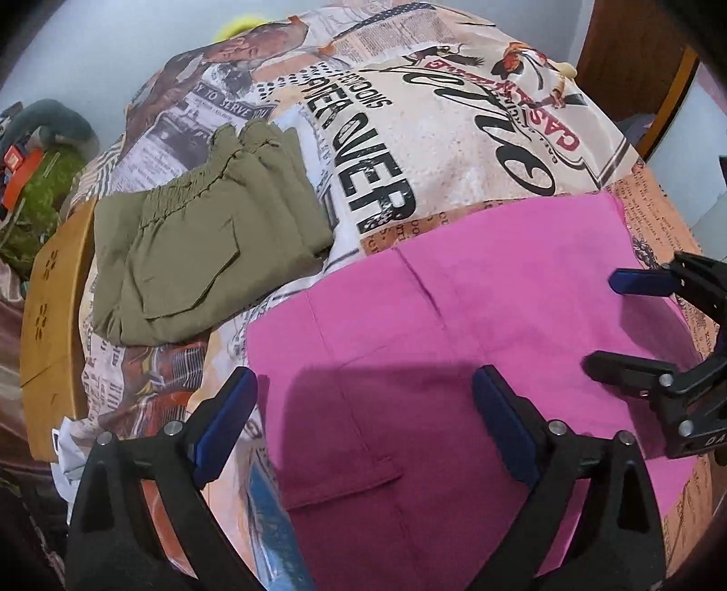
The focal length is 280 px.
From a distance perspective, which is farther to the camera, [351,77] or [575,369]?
[351,77]

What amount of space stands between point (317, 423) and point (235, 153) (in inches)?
9.42

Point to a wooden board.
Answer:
(50,308)

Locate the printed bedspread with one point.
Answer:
(453, 151)

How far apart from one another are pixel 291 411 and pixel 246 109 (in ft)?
1.378

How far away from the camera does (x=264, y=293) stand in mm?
187

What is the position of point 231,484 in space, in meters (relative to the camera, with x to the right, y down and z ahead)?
(-0.081, 0.117, 0.126)

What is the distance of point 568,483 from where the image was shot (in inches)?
1.67

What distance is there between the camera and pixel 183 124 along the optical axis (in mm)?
307

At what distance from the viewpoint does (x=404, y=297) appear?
13.3cm

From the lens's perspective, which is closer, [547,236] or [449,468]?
[449,468]

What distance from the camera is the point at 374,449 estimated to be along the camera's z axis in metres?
0.092

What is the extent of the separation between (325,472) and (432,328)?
0.247 feet

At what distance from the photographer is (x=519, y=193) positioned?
0.179 meters

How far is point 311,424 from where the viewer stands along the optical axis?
0.338ft

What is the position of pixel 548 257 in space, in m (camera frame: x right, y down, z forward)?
(0.103, -0.020, 0.132)

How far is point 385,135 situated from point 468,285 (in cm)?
13.6

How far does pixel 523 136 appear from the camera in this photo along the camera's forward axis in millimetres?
192

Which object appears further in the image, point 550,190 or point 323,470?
point 550,190
